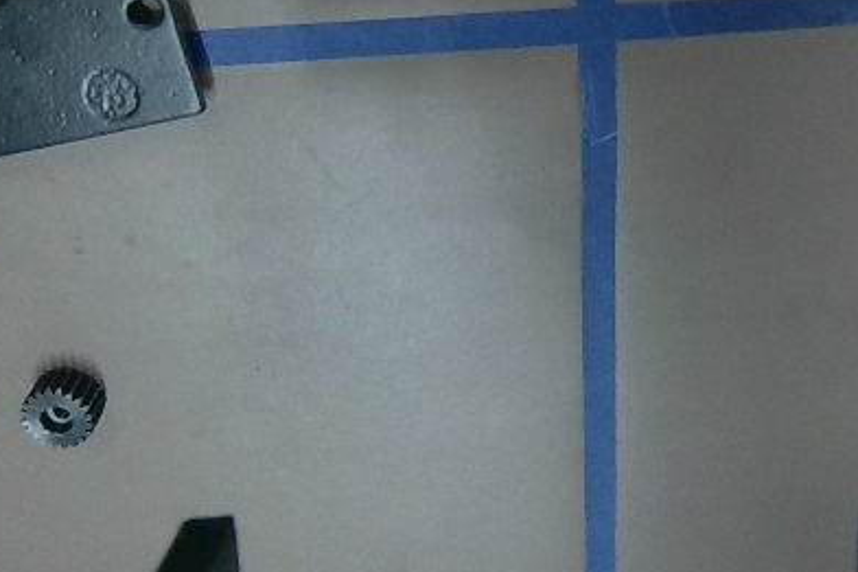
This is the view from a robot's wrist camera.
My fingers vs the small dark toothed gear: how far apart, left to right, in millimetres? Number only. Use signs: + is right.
-134
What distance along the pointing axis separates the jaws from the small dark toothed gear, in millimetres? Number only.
140
